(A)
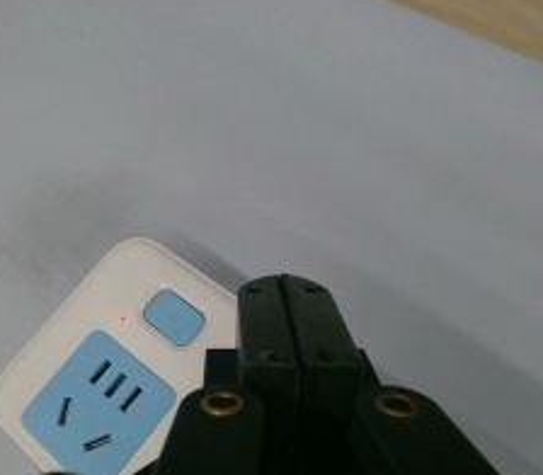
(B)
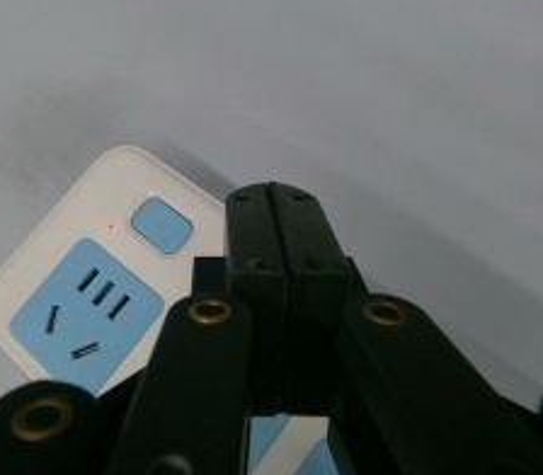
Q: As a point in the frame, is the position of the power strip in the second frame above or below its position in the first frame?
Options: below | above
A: above
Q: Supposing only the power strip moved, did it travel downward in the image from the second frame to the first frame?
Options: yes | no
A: yes
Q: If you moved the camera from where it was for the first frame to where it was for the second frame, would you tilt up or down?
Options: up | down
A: down
